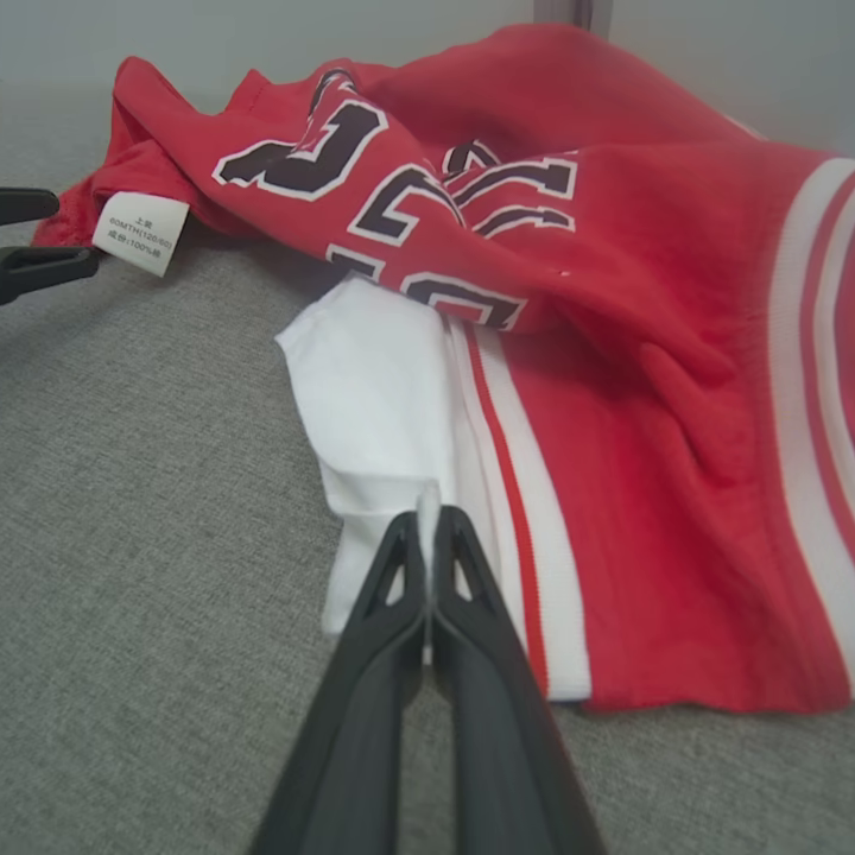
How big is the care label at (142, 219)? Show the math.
True size ≈ 2.5 cm
Edge pixels: (126, 260), (152, 195)
Size in pixels = sqrt((152 - 126)^2 + (260 - 195)^2) = 70 px
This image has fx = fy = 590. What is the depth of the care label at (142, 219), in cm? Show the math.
Depth = focal length * true size / size in pixels = 590 * 2.5 / 70 = 21.1 cm
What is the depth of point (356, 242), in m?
0.160
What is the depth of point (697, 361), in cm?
14.3
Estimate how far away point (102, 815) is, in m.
0.112
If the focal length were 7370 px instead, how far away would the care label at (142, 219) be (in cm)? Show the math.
Depth = focal length * true size / size in pixels = 7370 * 2.5 / 70 = 263.2 cm
